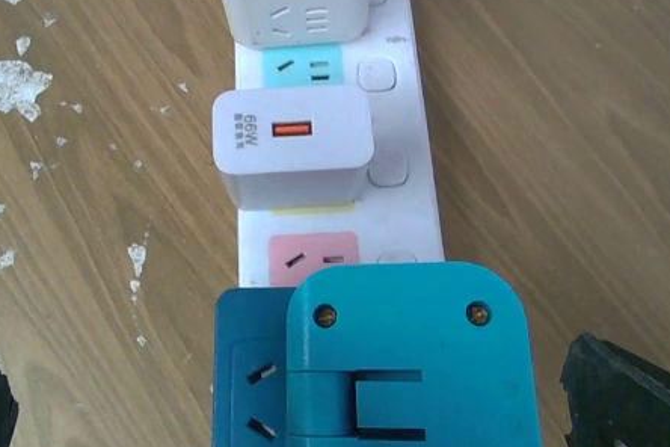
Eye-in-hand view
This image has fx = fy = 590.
Measuring in pixels up from the bottom edge of the photo, is the plug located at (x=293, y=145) at a lesser height than the dark blue cube adapter? Answer: no
Sliding a ruler held flat across the picture from its bottom edge upward, which of the plug or the dark blue cube adapter does the ruler reach first? Answer: the dark blue cube adapter
